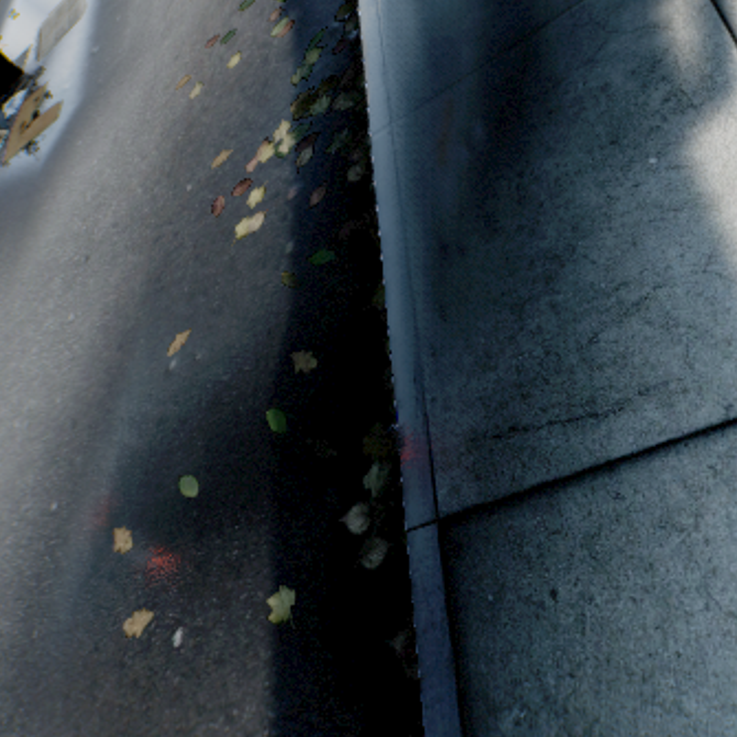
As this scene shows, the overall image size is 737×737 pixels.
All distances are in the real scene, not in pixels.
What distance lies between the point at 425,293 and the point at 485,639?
1.23m

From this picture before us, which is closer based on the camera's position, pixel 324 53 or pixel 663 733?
pixel 663 733

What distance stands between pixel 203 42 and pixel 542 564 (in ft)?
16.4

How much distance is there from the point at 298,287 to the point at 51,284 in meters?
2.79

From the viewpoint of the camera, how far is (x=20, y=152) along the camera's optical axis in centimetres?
727

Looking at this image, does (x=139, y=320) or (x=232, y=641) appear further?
(x=139, y=320)

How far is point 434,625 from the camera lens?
206 centimetres

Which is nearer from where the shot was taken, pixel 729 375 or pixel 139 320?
pixel 729 375

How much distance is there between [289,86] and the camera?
4348 millimetres

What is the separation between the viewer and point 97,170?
5783 mm

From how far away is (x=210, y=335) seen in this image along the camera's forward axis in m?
3.81

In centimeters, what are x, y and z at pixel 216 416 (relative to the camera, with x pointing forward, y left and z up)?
(349, 71, -23)

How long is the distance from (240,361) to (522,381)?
1749mm

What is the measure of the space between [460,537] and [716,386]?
86 centimetres

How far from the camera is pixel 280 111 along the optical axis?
4296mm

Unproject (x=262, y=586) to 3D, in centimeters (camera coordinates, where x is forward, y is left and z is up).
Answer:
(286, 40, -85)

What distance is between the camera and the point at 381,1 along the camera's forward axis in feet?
12.0

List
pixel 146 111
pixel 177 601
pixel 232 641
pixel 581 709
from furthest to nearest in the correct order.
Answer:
pixel 146 111 > pixel 177 601 > pixel 232 641 > pixel 581 709

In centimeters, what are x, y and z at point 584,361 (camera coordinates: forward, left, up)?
(207, -66, 2)

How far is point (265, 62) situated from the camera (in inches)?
185

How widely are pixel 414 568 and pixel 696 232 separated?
132 cm

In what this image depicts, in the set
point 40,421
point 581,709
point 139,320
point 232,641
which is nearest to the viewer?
point 581,709

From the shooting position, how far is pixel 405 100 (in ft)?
10.4
